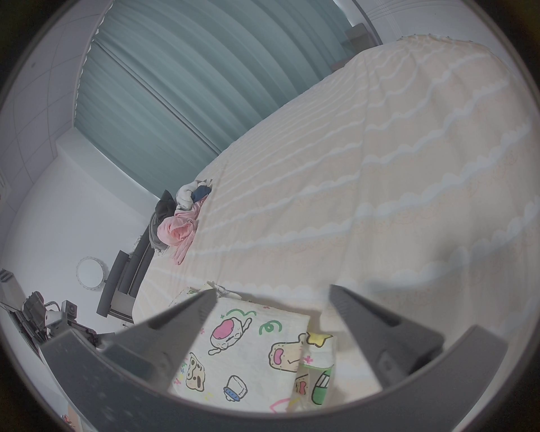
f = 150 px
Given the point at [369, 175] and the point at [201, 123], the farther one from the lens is the point at [201, 123].
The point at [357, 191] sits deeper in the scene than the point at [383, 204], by 3.4 cm.
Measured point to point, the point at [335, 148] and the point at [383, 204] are 16.3 cm apart.
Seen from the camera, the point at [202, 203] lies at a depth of 65.7 cm.
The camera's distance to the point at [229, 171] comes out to 66.2 cm.
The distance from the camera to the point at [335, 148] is 25.0 cm.
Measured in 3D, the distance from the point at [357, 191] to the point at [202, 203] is 65.4 cm.
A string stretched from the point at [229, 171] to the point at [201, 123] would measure 109.1 cm.
